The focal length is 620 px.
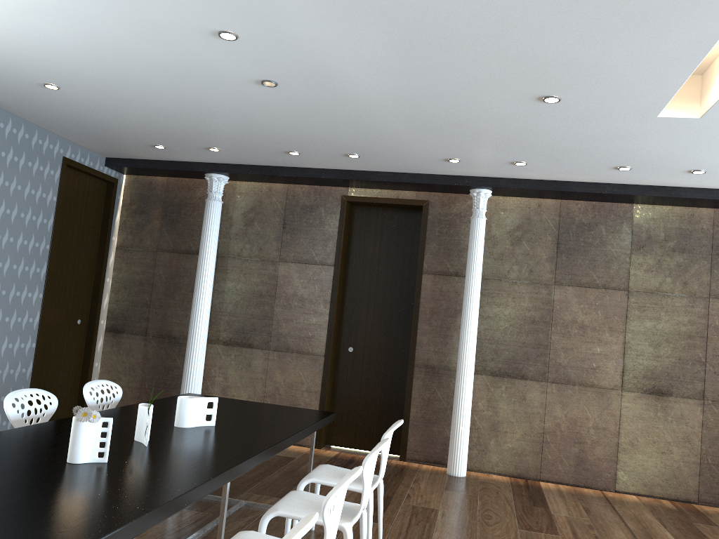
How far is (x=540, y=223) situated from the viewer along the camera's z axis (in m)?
6.54

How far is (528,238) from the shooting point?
6553 mm

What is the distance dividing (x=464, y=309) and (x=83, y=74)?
4.00m

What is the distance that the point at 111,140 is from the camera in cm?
635

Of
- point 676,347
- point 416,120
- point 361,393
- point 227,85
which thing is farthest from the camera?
point 361,393

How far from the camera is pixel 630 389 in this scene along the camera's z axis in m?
6.21

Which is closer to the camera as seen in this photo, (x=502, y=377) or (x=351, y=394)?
(x=502, y=377)

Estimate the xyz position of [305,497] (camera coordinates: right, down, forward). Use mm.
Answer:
(-291, 1240, 3379)

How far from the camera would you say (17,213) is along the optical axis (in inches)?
232

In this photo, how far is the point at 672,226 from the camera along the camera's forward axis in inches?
248

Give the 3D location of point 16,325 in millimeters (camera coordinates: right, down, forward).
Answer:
(-3307, 545, 6003)

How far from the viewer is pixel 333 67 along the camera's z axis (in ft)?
12.8

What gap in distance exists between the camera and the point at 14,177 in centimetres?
582

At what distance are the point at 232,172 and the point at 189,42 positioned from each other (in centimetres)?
310

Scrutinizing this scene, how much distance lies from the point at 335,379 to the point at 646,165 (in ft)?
12.7

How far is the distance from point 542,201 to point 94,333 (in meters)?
5.23

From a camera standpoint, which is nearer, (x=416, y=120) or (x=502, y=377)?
(x=416, y=120)

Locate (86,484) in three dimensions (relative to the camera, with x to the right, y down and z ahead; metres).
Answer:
(-1.01, 0.79, 2.30)

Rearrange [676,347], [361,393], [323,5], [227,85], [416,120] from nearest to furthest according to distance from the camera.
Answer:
1. [323,5]
2. [227,85]
3. [416,120]
4. [676,347]
5. [361,393]

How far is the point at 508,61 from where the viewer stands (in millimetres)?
3576

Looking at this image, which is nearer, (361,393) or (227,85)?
(227,85)

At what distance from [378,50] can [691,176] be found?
3452mm

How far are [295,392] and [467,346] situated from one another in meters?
1.99
